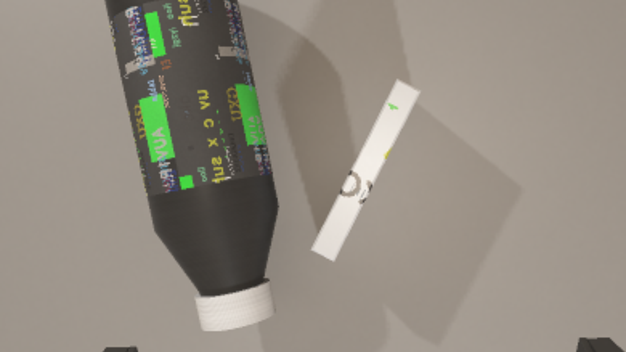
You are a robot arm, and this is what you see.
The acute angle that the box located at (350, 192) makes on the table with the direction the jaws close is 62 degrees.
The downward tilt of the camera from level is 84 degrees.
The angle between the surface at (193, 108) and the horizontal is 14 degrees.
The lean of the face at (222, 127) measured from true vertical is 55 degrees.
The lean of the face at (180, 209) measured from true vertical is 75 degrees.
